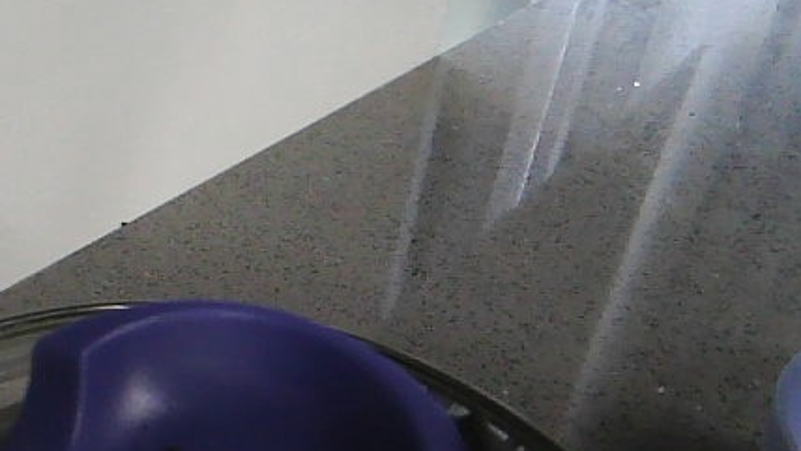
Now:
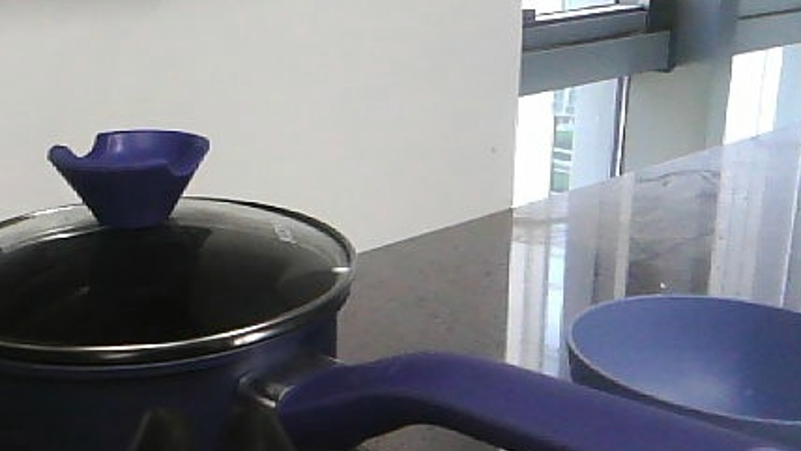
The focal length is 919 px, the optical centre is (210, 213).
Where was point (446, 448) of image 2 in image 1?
out of view
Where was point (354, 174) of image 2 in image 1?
[288, 36]
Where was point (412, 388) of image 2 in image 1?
moved
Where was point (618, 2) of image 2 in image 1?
out of view
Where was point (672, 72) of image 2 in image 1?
out of view
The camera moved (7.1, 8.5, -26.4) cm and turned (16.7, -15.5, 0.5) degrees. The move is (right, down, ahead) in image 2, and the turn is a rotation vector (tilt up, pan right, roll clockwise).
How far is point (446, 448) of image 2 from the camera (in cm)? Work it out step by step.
Match in image 1: out of view, so can't triangulate
Depth by eye ≈ 50.7 cm
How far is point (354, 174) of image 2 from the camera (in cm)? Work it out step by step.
Match in image 1: (288, 36)
Lens distortion: small
Corrected for the turn = (288, 36) rotated by (-16.7, 15.5, -0.5) degrees = (549, 304)
Shift in x = 549 − 354 = 195 px
Pixels from centre = 549 − 210 = 339 px
Depth = (focal length × move right − pixels from centre × move ahead) / shift = (919 × 7.1 − 339 × (-26.4)) / 195 = (6524.9 − (-8949.6)) / 195 = 15474.5 / 195 = 79.4 cm
